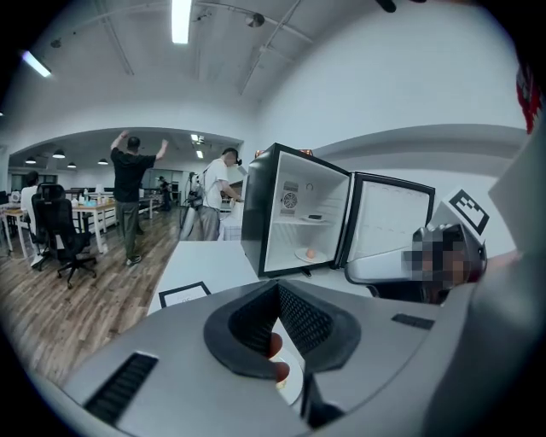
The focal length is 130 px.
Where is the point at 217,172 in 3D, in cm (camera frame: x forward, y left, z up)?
(126.2, 59.8, 46.9)

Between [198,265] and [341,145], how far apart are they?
3.581ft

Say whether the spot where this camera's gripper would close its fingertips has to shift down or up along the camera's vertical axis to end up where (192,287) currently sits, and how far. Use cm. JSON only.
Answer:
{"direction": "down", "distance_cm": 18.0}

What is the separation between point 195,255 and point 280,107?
6.539 feet

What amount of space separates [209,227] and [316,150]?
50.34 inches

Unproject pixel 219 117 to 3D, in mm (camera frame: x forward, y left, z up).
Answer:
(1992, 1046, 1908)

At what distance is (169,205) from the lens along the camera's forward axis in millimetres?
4579

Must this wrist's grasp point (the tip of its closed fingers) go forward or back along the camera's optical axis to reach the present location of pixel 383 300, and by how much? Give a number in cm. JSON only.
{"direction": "back", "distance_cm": 5.2}

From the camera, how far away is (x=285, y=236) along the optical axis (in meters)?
0.714

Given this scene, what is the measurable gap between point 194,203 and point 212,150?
4.333 m

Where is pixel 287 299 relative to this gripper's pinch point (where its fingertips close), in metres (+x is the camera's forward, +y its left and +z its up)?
(-0.023, -0.002, -0.008)

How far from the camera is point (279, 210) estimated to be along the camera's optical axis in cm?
66.7

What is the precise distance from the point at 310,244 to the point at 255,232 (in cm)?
41.1

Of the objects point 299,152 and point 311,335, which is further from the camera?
point 299,152

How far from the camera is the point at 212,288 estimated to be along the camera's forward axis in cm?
38.3

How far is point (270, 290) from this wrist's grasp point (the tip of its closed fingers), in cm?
2.0

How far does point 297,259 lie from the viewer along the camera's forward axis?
1.846 feet

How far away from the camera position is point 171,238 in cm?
239.1

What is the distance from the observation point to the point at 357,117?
575 mm

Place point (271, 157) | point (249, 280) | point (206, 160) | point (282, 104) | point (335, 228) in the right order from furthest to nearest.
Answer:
point (206, 160)
point (282, 104)
point (335, 228)
point (249, 280)
point (271, 157)

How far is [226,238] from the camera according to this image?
121.7cm

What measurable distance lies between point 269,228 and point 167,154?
5.949m

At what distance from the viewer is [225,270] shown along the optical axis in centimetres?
50.5

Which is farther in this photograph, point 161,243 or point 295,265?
point 161,243

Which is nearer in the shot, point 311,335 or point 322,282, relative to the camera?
point 311,335

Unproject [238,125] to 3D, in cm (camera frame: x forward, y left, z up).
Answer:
(219.0, 71.1, 180.5)

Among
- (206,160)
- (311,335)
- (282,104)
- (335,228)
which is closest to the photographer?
(311,335)
